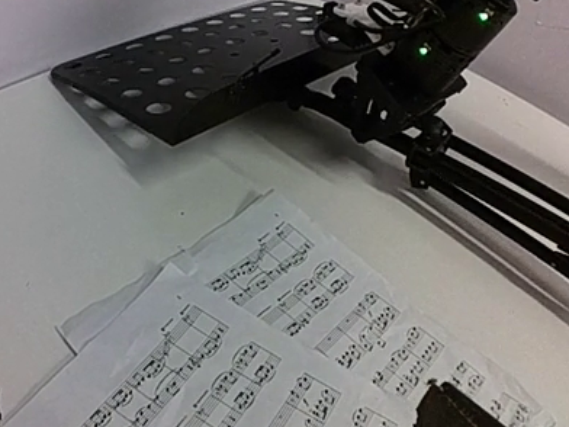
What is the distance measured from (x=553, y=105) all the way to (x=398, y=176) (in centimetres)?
41.4

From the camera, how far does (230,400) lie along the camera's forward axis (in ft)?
0.939

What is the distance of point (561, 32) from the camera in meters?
0.643

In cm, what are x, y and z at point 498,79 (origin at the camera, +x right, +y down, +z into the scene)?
(35.7, -20.9, 74.2)

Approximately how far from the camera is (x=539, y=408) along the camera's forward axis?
0.318 meters

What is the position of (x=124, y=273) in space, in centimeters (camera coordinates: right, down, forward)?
(-11.3, 4.4, 33.7)

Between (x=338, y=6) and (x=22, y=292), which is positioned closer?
(x=22, y=292)

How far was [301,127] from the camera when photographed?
0.513 meters

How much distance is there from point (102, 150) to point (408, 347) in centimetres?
31.0

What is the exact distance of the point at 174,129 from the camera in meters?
0.393

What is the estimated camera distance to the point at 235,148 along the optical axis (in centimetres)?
46.3

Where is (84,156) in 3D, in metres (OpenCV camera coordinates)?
(-0.178, -0.050, 0.415)

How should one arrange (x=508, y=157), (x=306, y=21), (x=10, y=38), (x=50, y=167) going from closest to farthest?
(x=50, y=167) → (x=10, y=38) → (x=508, y=157) → (x=306, y=21)

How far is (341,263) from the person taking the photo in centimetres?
38.5

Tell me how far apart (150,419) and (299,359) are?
103 mm

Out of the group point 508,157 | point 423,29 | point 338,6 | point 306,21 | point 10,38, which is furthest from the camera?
point 306,21

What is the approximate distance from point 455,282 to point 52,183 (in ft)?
1.137

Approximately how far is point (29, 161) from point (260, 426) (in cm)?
29.7

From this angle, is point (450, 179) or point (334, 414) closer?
point (334, 414)

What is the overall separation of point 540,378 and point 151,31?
0.627 meters

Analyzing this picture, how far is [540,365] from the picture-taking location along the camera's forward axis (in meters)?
0.348

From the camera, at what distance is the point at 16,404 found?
24.8 centimetres

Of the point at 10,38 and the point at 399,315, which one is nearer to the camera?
the point at 399,315
